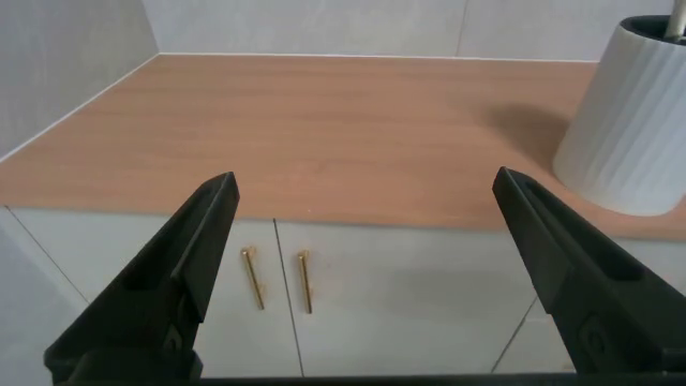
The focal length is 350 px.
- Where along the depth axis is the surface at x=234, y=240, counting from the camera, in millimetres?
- The distance from the camera to the surface at x=234, y=240 is 500 mm.
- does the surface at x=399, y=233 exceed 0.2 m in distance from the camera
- yes
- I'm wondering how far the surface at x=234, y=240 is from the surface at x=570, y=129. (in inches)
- The direct distance between the surface at x=570, y=129 and the surface at x=234, y=240 works out to 18.9 in.
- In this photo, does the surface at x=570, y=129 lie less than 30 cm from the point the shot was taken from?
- no
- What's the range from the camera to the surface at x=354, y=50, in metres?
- Measured from the camera, the surface at x=354, y=50 is 0.910 m away.
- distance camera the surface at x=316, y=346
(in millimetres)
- From the lens, the surface at x=316, y=346 is about 732 mm away.
